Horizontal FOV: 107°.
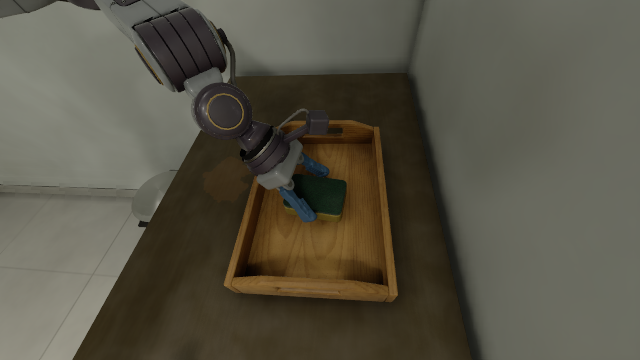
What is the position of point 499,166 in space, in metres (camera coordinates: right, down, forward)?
(0.192, -0.014, 0.256)

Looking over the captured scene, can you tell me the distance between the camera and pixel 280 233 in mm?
383

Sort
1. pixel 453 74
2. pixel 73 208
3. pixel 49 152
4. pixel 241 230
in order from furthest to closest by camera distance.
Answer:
pixel 73 208, pixel 49 152, pixel 453 74, pixel 241 230

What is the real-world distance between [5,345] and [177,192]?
1365mm

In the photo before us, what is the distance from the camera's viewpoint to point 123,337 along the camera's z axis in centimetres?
32.0

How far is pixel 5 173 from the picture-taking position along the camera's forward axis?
1.349 m

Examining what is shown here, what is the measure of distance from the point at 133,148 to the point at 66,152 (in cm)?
37.9

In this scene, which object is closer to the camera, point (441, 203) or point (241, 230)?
point (241, 230)

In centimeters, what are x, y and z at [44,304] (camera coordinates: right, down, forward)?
(-126.3, 57.1, 109.6)

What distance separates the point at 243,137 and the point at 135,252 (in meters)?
0.291

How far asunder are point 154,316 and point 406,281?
13.98 inches

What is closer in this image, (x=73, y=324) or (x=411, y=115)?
(x=411, y=115)

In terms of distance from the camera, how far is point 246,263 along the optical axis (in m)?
0.355

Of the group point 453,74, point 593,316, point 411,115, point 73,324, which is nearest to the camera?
point 593,316

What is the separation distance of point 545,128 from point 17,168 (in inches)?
83.70

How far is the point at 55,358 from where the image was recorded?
966 millimetres

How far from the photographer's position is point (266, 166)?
303 mm

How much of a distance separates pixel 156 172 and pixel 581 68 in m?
1.443

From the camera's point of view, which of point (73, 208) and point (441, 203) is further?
point (73, 208)

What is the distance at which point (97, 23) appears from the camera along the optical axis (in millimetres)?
642

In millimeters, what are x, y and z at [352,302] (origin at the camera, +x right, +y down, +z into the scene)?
(44, 166, 325)

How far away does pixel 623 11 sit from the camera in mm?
143

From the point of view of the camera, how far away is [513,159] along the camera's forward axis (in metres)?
0.235
